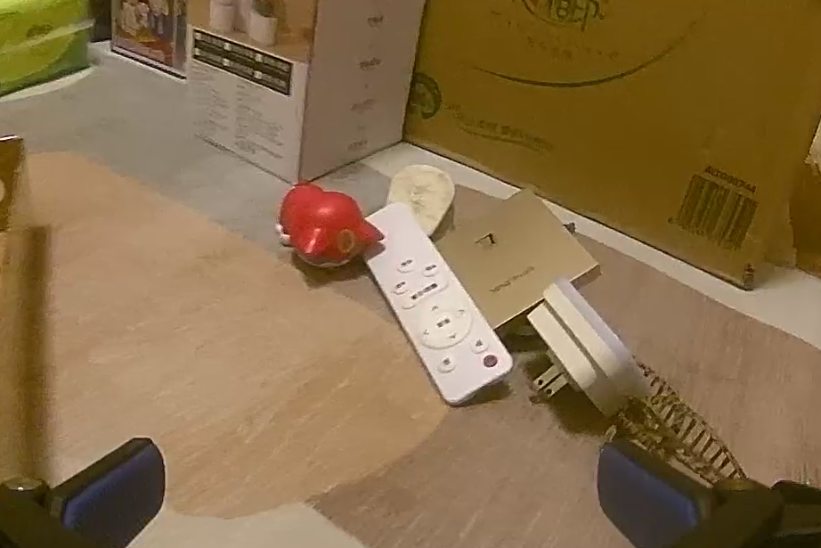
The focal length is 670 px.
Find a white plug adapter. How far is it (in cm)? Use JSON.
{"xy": [589, 355], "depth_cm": 29.4}
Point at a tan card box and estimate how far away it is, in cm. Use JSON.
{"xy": [514, 257], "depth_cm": 37.1}
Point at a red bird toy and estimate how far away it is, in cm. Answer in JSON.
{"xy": [323, 233], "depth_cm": 37.2}
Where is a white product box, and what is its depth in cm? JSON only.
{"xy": [312, 38], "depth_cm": 41.0}
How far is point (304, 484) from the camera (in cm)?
27.1
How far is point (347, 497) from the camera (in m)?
0.27
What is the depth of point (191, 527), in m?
0.24
